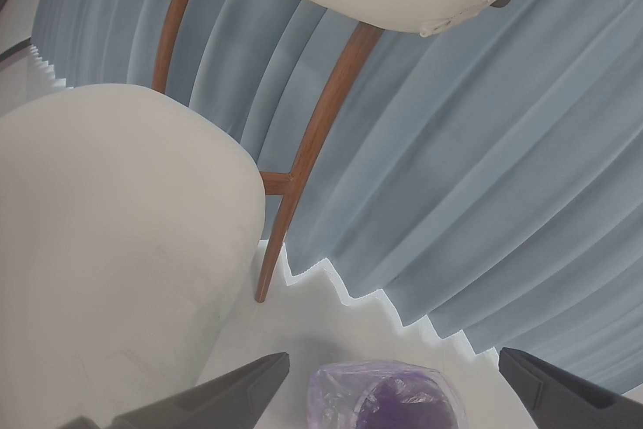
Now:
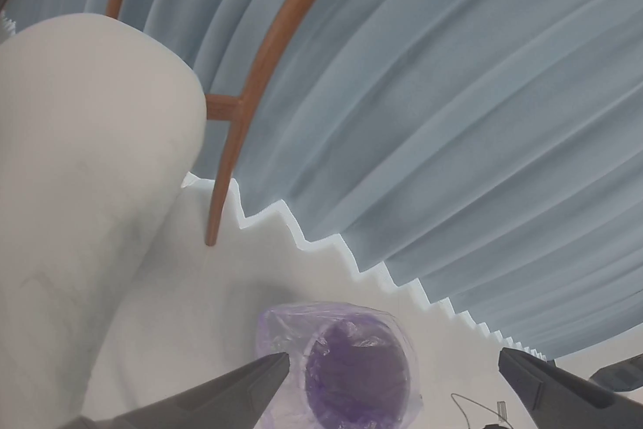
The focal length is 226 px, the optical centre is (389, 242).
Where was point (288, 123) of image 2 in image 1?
[333, 190]
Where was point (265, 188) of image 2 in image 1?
[312, 248]
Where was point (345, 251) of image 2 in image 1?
[388, 306]
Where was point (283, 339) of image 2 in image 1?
[333, 396]
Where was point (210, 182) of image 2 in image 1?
[261, 246]
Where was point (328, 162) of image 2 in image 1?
[369, 222]
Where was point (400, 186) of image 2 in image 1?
[439, 241]
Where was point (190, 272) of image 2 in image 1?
[241, 327]
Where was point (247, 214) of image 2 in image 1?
[294, 273]
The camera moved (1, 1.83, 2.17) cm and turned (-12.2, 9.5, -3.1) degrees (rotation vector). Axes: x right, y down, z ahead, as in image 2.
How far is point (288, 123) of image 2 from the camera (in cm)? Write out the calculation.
Same point in image 1: (333, 190)
Lens distortion: too large to triangulate
Estimated depth: about 37.1 cm
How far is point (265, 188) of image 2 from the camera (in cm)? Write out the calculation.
Same point in image 1: (312, 248)
Lens distortion: too large to triangulate
Estimated depth: about 49.8 cm
